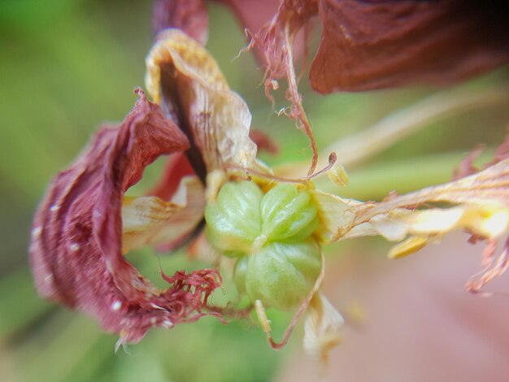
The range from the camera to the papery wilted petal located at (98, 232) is 5.3 cm.
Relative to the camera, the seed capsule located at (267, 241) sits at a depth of 5.8 cm.
